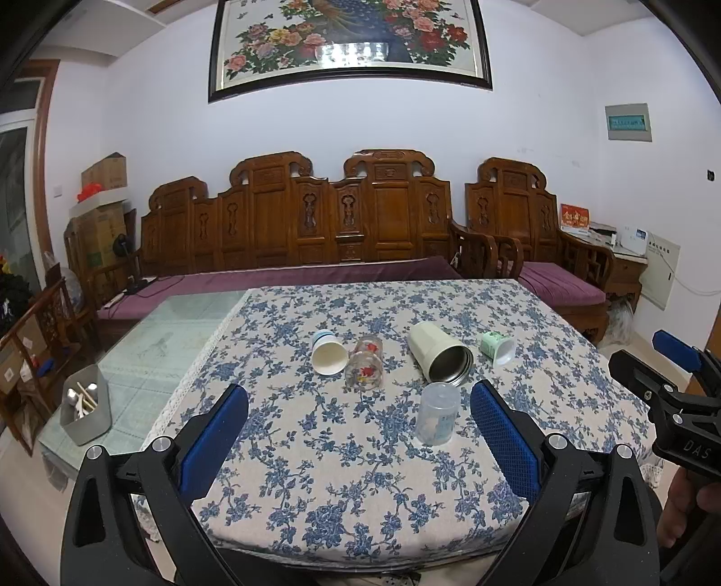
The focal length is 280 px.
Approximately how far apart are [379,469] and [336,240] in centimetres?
134.8

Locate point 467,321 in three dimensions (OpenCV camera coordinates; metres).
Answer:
(0.279, 0.038, 0.685)

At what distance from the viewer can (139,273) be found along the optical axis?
150.4 centimetres

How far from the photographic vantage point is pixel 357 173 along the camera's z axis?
1.466 metres

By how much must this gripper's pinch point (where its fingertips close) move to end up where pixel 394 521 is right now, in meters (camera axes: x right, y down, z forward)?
(0.042, 0.223, 0.127)

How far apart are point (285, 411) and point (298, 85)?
5.646 ft

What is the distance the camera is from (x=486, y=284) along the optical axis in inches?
35.86

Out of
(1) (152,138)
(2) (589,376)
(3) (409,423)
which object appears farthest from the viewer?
(1) (152,138)

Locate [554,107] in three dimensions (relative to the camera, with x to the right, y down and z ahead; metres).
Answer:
(1.386, -1.422, 1.209)

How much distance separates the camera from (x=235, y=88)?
47.63 inches

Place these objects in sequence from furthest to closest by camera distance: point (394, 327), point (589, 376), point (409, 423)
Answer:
point (394, 327) → point (589, 376) → point (409, 423)

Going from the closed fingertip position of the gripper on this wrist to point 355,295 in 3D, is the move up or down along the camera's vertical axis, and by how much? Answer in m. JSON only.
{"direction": "up", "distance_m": 0.069}

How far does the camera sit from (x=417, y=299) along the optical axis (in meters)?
0.818

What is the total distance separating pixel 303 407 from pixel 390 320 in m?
0.345

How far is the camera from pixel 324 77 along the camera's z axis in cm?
121.9

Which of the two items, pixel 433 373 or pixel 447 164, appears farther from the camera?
pixel 447 164

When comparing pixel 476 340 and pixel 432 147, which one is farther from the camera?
pixel 432 147

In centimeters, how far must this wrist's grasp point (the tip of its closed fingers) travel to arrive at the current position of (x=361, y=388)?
37.2

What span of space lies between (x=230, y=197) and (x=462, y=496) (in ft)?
5.811

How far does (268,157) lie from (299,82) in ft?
1.716

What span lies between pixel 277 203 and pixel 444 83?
1292mm

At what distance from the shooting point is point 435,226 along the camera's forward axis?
1.516 meters

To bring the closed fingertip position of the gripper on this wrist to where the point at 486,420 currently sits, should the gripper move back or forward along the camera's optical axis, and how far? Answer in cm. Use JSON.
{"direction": "back", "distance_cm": 3.5}

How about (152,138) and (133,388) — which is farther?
(152,138)

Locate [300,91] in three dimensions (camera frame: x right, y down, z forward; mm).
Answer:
(-357, -1285, 1260)

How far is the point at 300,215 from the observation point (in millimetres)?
1511

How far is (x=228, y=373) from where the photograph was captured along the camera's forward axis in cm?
51.9
